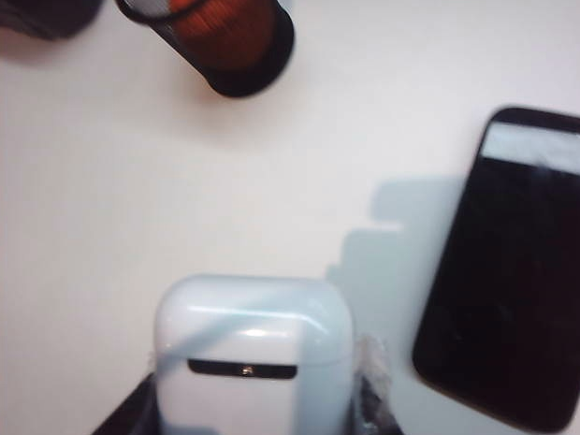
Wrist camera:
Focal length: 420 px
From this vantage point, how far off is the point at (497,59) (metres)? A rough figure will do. It's roughly 0.26 m from the lens.
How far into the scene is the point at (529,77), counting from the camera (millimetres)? Its depth is about 254 mm.
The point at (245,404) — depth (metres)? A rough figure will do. Close to 0.09 m.
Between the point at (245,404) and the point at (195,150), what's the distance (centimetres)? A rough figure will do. About 29 cm.
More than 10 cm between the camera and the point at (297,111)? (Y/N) Y
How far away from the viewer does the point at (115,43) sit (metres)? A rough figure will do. The depth is 0.41 m.
